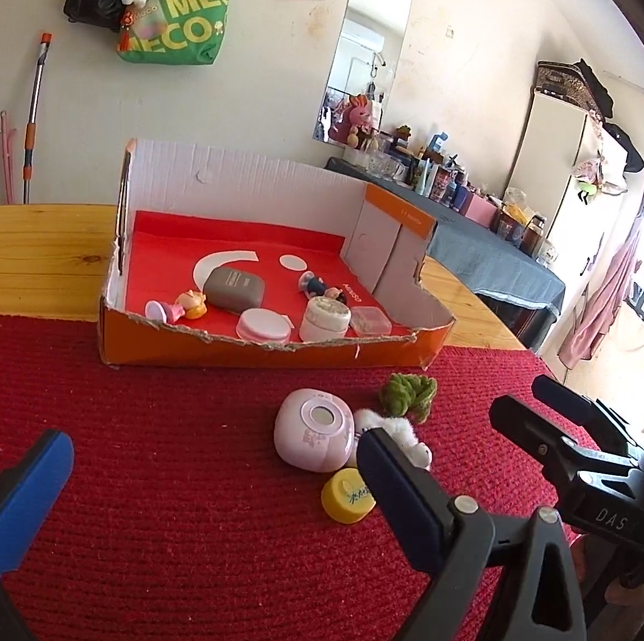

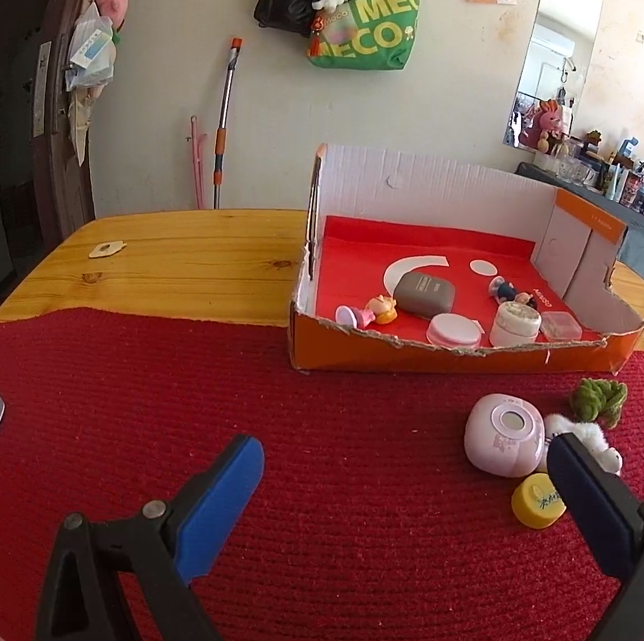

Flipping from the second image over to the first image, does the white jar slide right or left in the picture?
left

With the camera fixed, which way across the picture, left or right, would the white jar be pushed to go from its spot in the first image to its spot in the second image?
right

